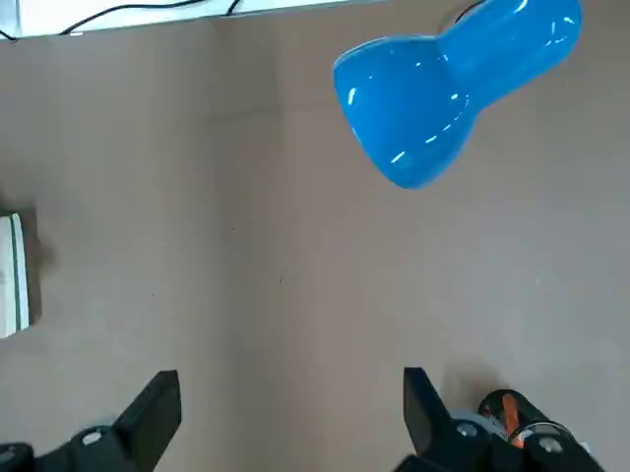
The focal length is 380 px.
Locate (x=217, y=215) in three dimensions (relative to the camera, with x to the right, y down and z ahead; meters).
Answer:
(-0.143, -0.032, 0.549)

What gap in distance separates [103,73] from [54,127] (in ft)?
0.35

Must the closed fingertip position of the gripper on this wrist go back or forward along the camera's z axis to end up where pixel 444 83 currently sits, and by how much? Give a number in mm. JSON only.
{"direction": "forward", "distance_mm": 70}

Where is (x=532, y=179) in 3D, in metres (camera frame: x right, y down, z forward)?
(0.306, -0.083, 0.537)

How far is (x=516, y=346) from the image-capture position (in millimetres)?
550

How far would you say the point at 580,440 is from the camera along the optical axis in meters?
0.56

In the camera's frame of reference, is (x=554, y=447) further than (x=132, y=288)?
No

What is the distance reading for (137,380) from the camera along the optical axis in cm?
56.5

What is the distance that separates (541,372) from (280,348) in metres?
0.38

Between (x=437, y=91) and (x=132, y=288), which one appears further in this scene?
(x=132, y=288)

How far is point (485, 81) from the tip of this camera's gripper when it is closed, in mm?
191

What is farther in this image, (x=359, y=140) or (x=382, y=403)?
(x=382, y=403)

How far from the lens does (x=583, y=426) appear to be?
55.4cm

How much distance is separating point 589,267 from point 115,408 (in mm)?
725

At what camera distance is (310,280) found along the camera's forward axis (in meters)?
0.55

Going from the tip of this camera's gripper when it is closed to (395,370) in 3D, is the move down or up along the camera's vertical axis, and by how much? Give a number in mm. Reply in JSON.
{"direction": "down", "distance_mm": 139}

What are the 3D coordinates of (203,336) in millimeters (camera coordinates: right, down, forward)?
(-166, 146, 559)

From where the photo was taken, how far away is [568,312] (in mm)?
545

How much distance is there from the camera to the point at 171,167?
0.55m

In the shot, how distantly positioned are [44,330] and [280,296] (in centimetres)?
35.7

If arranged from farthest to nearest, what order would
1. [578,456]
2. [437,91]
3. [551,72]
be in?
1. [551,72]
2. [437,91]
3. [578,456]

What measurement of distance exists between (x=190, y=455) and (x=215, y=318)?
0.21 m

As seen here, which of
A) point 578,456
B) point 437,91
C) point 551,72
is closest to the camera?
point 578,456

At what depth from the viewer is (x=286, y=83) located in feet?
1.77

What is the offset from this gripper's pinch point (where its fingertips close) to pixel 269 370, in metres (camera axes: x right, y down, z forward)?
(-0.061, 0.140, 0.404)

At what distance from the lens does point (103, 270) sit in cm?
55.8

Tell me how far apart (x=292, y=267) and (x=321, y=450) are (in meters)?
0.28
